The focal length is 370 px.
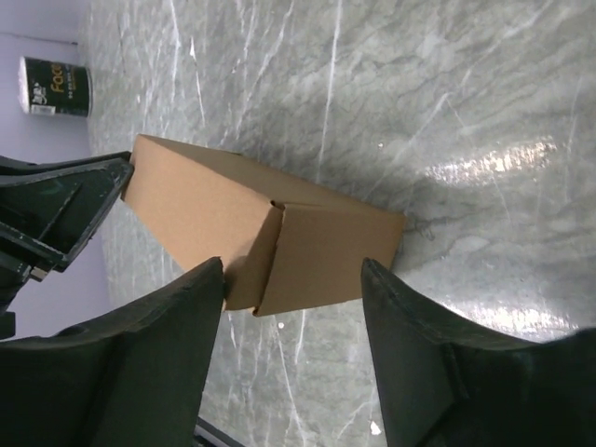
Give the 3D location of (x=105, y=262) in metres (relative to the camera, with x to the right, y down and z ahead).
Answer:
(-0.407, 0.083, 0.743)

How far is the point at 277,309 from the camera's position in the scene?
0.532 ft

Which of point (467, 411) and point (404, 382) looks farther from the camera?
point (404, 382)

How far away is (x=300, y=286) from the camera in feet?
0.546

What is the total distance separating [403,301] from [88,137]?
83.6cm

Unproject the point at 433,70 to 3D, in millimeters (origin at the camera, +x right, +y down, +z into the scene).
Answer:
(66, -78, 187)

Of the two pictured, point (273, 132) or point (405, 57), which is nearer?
point (405, 57)

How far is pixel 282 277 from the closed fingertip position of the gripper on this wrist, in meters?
0.010

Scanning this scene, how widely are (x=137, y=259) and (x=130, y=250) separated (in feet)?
0.109

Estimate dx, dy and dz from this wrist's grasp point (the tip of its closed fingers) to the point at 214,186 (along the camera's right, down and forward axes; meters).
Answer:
(-0.038, -0.035, 0.026)

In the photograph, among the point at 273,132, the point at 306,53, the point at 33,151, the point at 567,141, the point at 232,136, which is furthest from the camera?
the point at 33,151

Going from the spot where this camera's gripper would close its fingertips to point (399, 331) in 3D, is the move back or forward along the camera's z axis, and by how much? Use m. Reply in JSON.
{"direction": "back", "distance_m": 0.056}

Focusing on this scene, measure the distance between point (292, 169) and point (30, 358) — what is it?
23.9 centimetres

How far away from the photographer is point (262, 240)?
14.5cm

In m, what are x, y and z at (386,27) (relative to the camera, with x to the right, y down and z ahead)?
(0.046, -0.110, 0.206)

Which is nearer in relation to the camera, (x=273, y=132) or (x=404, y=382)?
(x=404, y=382)

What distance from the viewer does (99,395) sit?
0.205ft

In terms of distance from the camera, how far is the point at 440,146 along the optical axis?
7.41 inches

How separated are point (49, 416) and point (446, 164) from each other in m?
0.182

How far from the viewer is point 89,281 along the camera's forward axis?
751 mm

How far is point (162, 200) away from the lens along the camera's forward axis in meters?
0.214

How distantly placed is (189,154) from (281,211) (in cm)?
10.5

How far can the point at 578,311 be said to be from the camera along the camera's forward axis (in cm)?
15.0

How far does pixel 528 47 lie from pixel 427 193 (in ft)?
0.257

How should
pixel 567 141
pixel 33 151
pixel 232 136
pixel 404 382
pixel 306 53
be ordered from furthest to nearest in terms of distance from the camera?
1. pixel 33 151
2. pixel 232 136
3. pixel 306 53
4. pixel 567 141
5. pixel 404 382

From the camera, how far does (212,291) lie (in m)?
0.133

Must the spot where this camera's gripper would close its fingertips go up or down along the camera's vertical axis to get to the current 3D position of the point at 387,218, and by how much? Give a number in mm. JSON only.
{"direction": "up", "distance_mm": 20}
